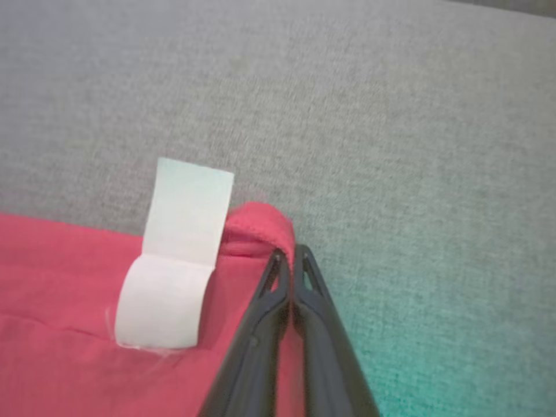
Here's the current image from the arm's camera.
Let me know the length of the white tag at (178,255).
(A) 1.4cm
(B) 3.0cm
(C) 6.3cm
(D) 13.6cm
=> C
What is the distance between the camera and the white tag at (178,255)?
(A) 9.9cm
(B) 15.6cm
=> A
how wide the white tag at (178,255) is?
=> 2.6cm
